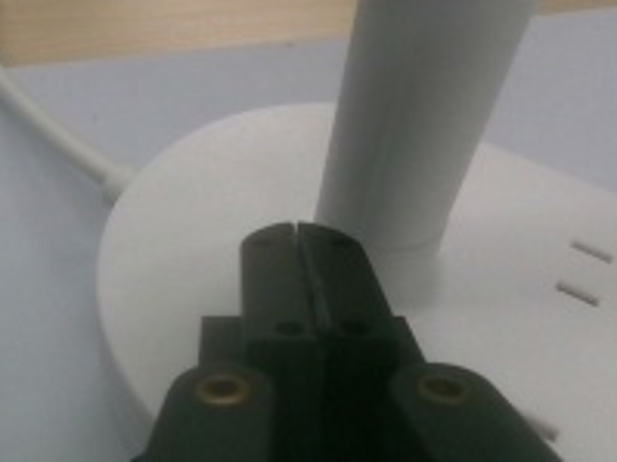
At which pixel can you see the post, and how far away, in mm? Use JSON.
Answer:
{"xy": [438, 41], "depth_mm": 86}

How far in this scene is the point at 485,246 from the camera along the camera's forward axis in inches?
5.39

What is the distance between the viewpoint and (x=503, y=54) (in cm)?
9.0

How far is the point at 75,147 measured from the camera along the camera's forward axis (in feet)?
0.542

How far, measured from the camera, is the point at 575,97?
231 mm

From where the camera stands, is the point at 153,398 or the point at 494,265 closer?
the point at 153,398

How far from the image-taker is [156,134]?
19.4 centimetres

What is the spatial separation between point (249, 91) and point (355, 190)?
0.424ft

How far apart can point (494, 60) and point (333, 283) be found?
0.036 metres

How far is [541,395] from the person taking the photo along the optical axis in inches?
4.51

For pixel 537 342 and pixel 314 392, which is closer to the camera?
pixel 314 392

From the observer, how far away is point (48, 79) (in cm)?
20.6

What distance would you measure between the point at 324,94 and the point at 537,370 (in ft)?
0.404

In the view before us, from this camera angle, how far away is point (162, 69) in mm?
217

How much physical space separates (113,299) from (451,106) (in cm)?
6.5

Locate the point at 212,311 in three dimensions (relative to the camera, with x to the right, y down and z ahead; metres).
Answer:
(-0.016, 0.013, 0.111)

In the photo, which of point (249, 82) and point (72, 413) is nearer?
point (72, 413)

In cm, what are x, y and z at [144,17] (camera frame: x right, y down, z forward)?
(-6.9, -8.9, 27.4)
